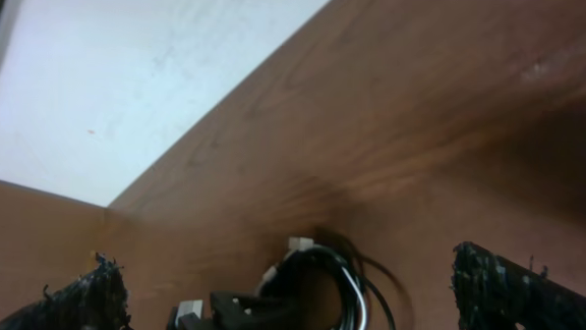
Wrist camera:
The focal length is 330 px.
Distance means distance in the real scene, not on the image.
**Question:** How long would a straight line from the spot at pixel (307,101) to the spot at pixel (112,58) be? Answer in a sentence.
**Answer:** The vector from the spot at pixel (307,101) to the spot at pixel (112,58) has a length of 37.8 centimetres.

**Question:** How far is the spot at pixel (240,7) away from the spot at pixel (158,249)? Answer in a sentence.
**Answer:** The distance of the spot at pixel (240,7) from the spot at pixel (158,249) is about 47.3 centimetres.

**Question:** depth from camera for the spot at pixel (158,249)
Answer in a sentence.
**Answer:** Looking through the camera, the spot at pixel (158,249) is about 64.4 centimetres away.

